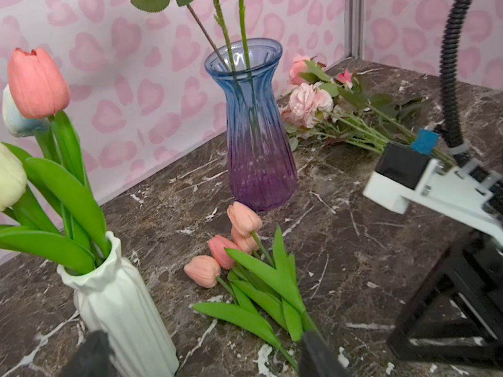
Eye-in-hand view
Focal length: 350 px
**How much does the wrist need to advance for the fingertips to be even with the white vase at (120, 315)? No need to be exact. Answer in a sentence.**
Along the tool axis, the white vase at (120, 315) sits beyond the tool tip by 14cm.

**If the end effector should aim straight at the lone pink tulip at (38, 82), what in-plane move is needed? No need to be exact. Answer in a sentence.**
To center the lone pink tulip at (38, 82) on the tool axis, the gripper moves 10cm to the left and 3cm up.

**Relative to my fingertips, how far to the side is the white vase at (120, 315)? No need to be exact. Answer in a sentence.**
The sideways correction needed to align the end effector with the white vase at (120, 315) is 7cm to the left.

